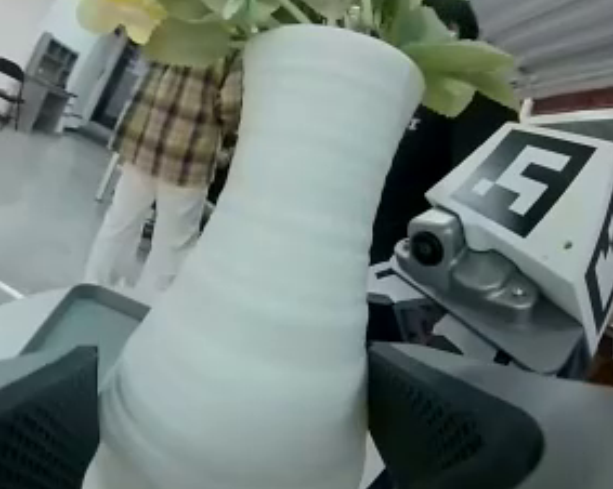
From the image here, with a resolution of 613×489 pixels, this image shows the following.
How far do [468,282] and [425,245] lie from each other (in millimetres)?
30

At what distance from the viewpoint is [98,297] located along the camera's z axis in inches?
12.27

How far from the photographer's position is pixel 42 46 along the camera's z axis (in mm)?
2667

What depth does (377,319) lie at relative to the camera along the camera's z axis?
0.182 m

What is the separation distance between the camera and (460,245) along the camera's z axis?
159 millimetres

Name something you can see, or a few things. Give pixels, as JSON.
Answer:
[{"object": "ribbed white pot", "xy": [248, 332]}]

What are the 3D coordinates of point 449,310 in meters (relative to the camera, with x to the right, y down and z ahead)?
(0.069, 0.033, 0.159)

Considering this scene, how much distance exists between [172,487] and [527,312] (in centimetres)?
13.8

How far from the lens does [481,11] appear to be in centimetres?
224.8

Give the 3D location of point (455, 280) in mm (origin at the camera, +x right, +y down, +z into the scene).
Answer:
(71, 18, 155)

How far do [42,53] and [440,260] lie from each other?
15.455ft

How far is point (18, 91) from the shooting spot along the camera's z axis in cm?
264.9

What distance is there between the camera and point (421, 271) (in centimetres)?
17.5

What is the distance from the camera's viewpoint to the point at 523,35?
2.285 m
